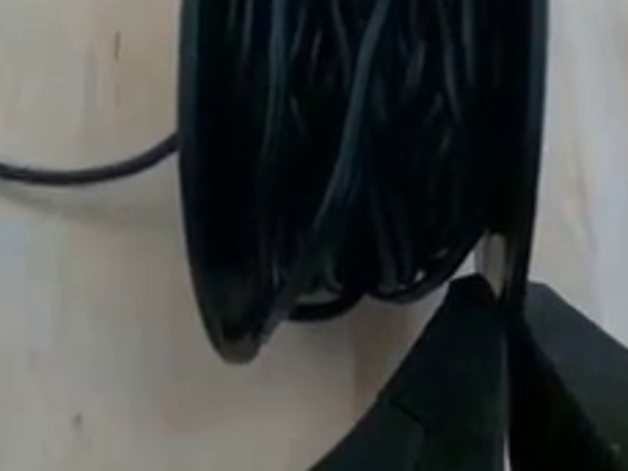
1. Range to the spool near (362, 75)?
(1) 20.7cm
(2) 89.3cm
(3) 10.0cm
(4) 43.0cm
3
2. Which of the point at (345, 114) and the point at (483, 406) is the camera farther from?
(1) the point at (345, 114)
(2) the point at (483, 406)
1
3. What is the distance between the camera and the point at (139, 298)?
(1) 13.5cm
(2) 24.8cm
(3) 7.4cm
1
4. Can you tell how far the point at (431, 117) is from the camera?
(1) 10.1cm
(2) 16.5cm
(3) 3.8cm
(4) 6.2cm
1
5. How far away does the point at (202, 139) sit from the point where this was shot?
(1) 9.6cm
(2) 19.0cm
1
